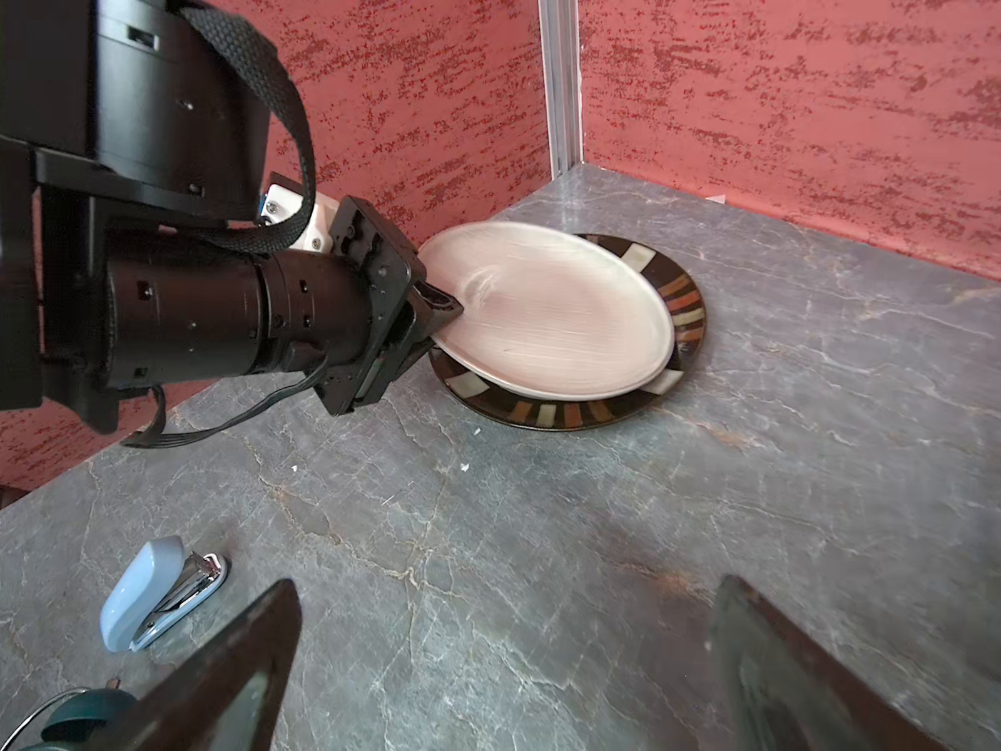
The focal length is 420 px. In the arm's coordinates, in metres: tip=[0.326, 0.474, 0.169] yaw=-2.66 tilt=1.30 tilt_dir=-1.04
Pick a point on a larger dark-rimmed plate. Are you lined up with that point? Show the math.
Larger dark-rimmed plate: at (682, 305)
Going straight down, the gripper lands at: (558, 732)
Offset right in the picture: about 0.130 m
Offset up in the picture: about 0.240 m
Picture right, in the arm's axes = (cos(yaw), sin(yaw)) = (cos(-2.66), sin(-2.66)) = (-0.886, -0.463)
Picture up, in the arm's axes = (-sin(yaw), cos(yaw)) = (0.463, -0.886)
Move = offset right * picture right + offset up * picture up = 0.130 * (-0.886, -0.463) + 0.240 * (0.463, -0.886) = (-0.004, -0.273) m
Target = tip + move = (0.326, 0.474) + (-0.004, -0.273) = (0.322, 0.201) m
Length of the move = sqrt((-0.004)^2 + (-0.273)^2) = 0.273 m
Lined up (within 0.02 m)? 0.273 >= 0.02, so no
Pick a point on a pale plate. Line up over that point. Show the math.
Pale plate: at (549, 311)
Going straight down, the gripper lands at: (558, 732)
Offset right in the picture: about 0.025 m (measured parallel to the ground, though from here the point appears left of the landing spot)
Offset up in the picture: about 0.250 m
Picture right, in the arm's axes = (cos(yaw), sin(yaw)) = (cos(-2.66), sin(-2.66)) = (-0.886, -0.463)
Picture up, in the arm's axes = (-sin(yaw), cos(yaw)) = (0.463, -0.886)
Move = offset right * picture right + offset up * picture up = 0.025 * (-0.886, -0.463) + 0.250 * (0.463, -0.886) = (0.094, -0.233) m
Target = tip + move = (0.326, 0.474) + (0.094, -0.233) = (0.420, 0.241) m
Length of the move = sqrt(0.094^2 + (-0.233)^2) = 0.251 m
Lined up already (within 0.02 m)? 0.251 >= 0.02, so no
